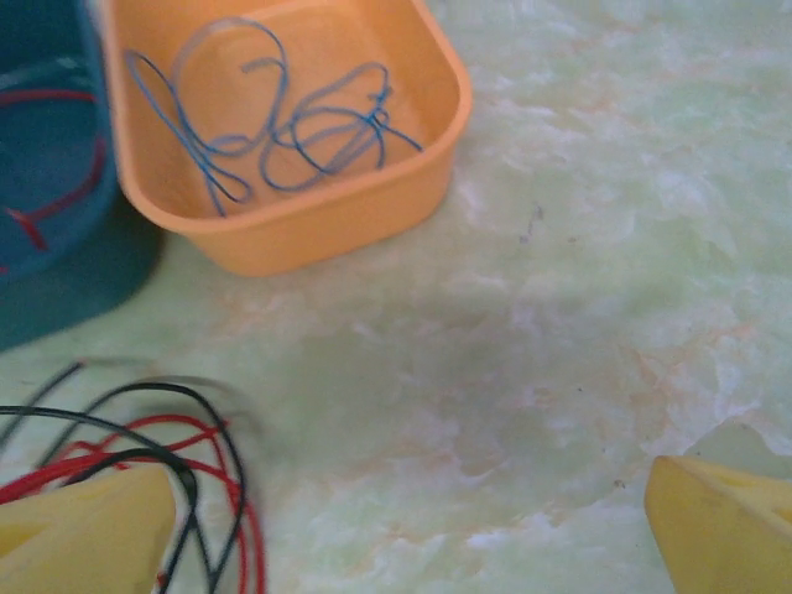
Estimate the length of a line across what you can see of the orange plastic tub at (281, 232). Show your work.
Physical size ~ 15.9 cm
Edges: (115, 137), (458, 137)
Apparent size = 458 - 115 = 343 px
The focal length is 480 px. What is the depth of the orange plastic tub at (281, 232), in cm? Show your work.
Distance = focal length * physical size / apparent size = 480 * 15.9 / 343 = 22.3 cm
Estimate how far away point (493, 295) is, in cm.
24.5
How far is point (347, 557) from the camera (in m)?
0.20
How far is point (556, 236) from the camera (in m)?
0.26
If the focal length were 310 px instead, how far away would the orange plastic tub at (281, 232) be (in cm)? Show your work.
Distance = focal length * physical size / apparent size = 310 * 15.9 / 343 = 14.4 cm
